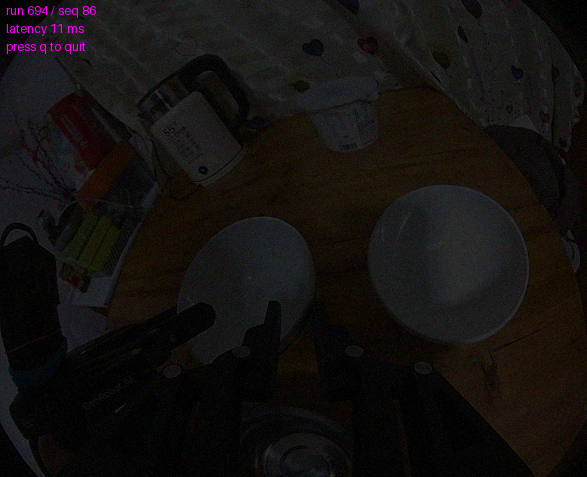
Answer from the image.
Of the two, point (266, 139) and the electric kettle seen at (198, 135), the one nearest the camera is the electric kettle seen at (198, 135).
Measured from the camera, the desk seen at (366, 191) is 10 inches away.
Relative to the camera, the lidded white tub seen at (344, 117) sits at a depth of 10 inches.
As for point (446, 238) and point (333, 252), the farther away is point (333, 252).
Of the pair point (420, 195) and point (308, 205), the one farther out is point (308, 205).
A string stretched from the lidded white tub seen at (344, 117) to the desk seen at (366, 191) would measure 4 inches.
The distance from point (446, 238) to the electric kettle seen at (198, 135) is 16 inches.
